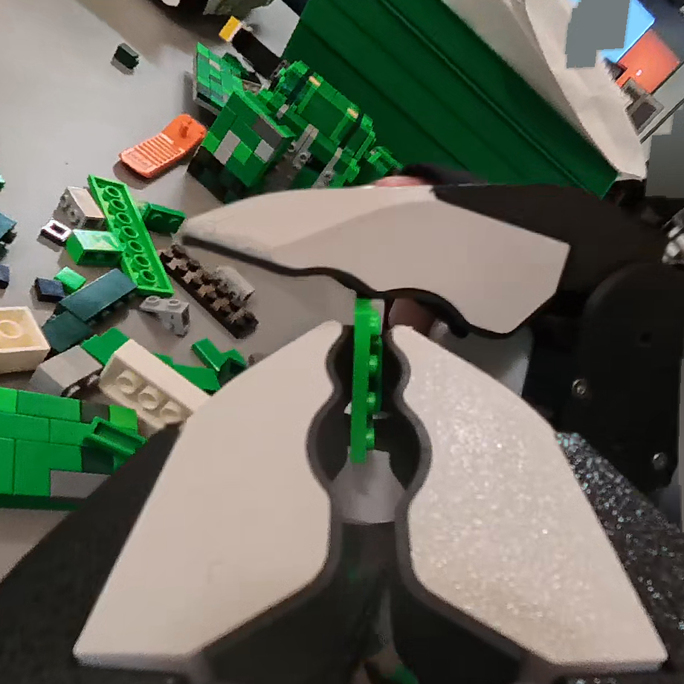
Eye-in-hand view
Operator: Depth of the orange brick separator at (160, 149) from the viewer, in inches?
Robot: 11.9 inches.
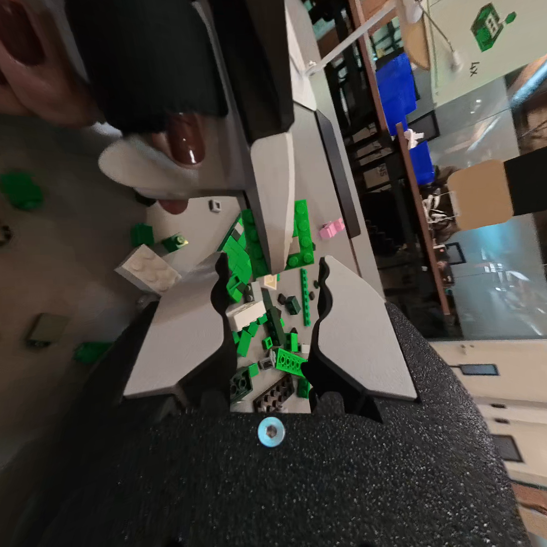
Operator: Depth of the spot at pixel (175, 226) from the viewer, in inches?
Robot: 5.6 inches.
